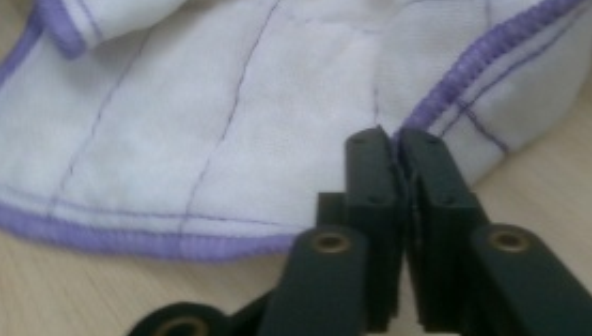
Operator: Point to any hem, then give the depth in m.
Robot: [494, 54], 0.09 m
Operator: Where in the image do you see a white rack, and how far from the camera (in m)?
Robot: white rack not found
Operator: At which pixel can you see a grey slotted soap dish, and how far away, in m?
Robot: no grey slotted soap dish in view
